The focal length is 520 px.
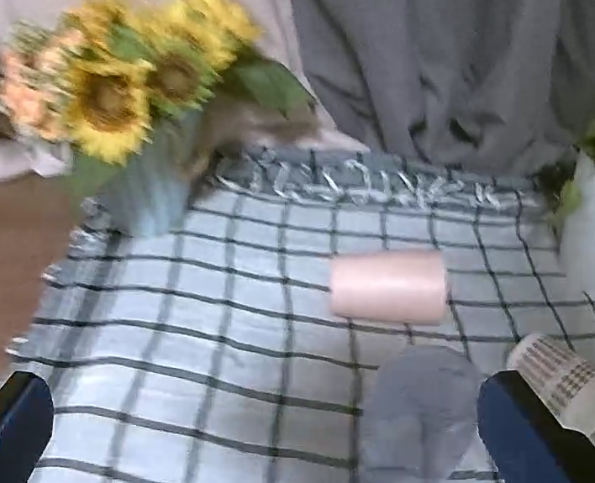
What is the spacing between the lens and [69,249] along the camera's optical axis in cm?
54.9

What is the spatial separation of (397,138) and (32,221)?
1.596 feet

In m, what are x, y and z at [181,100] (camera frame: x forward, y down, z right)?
(0.428, -0.122, -0.099)

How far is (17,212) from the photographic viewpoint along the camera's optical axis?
0.62m

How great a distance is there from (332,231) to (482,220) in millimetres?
210

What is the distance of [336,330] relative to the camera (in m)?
0.48

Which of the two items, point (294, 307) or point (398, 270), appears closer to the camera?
point (398, 270)

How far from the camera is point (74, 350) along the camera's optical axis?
427 millimetres

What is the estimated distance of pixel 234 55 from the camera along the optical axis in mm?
560

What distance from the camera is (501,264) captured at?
22.95 inches

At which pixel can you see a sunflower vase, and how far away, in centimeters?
(137,130), 41.5 centimeters

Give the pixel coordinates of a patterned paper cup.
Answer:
(566, 382)

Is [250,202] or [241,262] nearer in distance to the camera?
[241,262]

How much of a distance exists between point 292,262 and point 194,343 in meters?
0.16

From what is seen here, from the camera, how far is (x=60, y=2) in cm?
52.4

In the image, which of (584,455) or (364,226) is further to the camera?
(364,226)

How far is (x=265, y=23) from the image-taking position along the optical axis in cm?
57.9

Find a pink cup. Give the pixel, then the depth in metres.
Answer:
[387, 287], 0.463 metres

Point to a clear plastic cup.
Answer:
(418,433)

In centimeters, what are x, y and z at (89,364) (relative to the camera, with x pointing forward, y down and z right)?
(41.7, 10.9, -18.0)

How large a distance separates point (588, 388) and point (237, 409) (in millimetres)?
283
